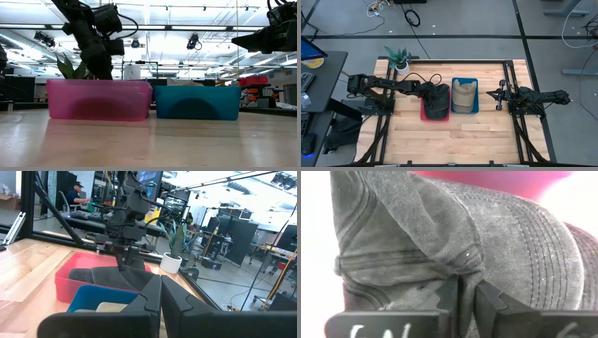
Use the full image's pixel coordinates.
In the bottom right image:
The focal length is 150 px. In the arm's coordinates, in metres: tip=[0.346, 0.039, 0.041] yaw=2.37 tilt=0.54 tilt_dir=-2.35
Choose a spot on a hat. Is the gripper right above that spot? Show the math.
Hat: at (510, 241)
Going straight down, the gripper lands at: (464, 282)
Offset right in the image ≈ 0.031 m
Offset up in the image ≈ 0.027 m
Image right, in the arm's axes = (cos(yaw), sin(yaw)) = (cos(2.37), sin(2.37)) = (-0.717, 0.697)
Image up, in the arm's axes = (-sin(yaw), cos(yaw)) = (-0.697, -0.717)
Move = offset right × image right + offset up × image up = 0.031 × (-0.717, 0.697) + 0.027 × (-0.697, -0.717) = (-0.041, 0.002) m
New position = tip + move = (0.346, 0.039) + (-0.041, 0.002) = (0.305, 0.041) m
Length of the move = √((-0.041)² + 0.002²) = 0.041 m
Lined up (within 0.02 m)? 0.041 ≥ 0.02, so no
